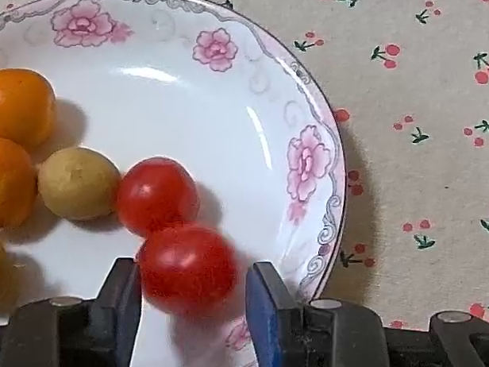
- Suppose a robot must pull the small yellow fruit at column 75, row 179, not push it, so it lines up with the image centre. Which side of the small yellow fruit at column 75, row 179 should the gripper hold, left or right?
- right
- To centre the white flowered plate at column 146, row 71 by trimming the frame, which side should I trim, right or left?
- right
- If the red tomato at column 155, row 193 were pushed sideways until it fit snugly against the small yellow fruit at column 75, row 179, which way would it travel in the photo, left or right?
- left
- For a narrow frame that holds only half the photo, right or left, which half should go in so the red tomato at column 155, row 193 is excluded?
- right
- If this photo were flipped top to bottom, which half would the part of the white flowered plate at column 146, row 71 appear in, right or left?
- left
